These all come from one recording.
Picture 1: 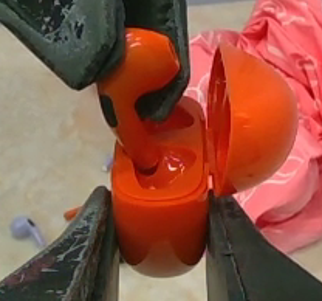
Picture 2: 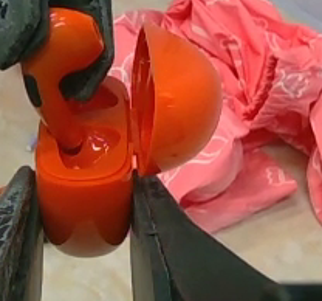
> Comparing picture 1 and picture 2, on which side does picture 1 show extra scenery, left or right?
left
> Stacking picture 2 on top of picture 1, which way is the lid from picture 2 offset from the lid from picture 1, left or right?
left
